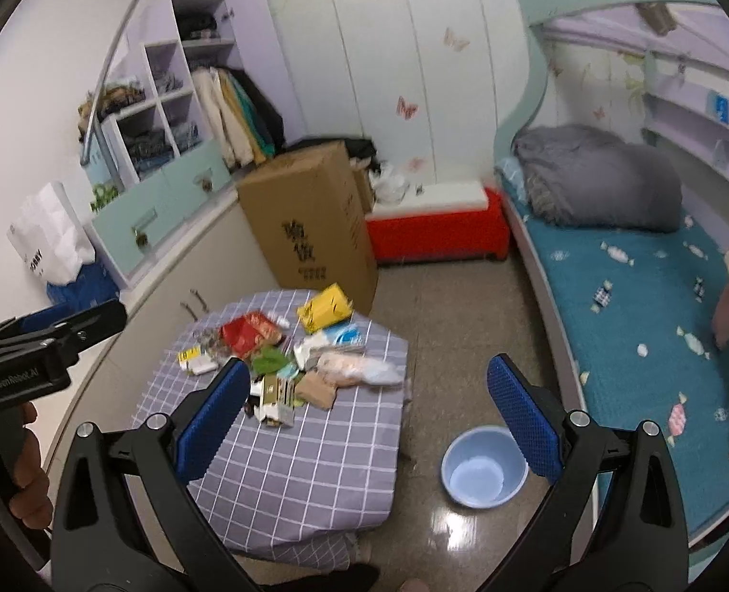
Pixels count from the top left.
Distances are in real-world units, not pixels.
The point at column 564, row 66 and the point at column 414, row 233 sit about 1.39 meters from each other.
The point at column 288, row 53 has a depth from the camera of 1.24 meters.
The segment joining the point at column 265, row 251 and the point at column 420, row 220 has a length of 0.81 meters.
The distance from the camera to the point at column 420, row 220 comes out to 1.51 meters.
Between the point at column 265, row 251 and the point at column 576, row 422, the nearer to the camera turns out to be the point at column 576, row 422.
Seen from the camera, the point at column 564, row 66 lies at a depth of 0.97 meters.
